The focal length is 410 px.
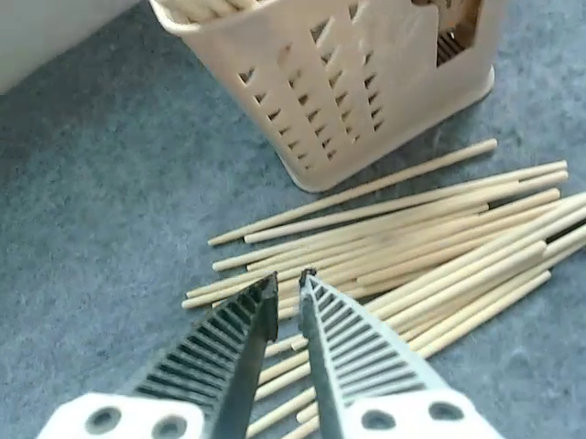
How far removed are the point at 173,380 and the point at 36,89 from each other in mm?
417

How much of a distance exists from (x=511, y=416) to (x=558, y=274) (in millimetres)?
76

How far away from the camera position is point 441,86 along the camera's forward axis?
231 mm

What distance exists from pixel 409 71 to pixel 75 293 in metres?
0.277

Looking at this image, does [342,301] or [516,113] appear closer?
[342,301]

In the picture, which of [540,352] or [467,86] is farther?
[467,86]

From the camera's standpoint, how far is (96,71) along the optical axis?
37.9 cm

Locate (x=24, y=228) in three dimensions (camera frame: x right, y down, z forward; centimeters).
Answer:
(-22.5, 0.8, 34.9)

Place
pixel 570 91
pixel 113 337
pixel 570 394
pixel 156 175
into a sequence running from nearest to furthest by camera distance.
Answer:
pixel 570 394
pixel 570 91
pixel 113 337
pixel 156 175

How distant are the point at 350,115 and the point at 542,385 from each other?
0.165m

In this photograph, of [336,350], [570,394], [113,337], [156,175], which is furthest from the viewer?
[156,175]

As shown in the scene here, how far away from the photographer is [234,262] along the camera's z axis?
27.2cm

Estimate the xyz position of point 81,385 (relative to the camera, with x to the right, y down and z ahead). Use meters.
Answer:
(-0.145, 0.115, 0.286)

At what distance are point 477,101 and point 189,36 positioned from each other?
19.6 centimetres

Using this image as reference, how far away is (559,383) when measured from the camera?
203 mm

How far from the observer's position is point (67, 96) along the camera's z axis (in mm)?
382

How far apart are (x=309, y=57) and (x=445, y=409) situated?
133 millimetres

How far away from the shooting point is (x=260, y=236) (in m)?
0.273

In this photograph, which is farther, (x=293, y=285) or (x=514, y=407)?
(x=293, y=285)

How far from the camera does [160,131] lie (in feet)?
1.096

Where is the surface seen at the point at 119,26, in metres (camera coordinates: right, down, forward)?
(-0.162, -0.180, 0.389)

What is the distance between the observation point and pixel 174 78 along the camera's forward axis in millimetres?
347

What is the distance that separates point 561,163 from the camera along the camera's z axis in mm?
230
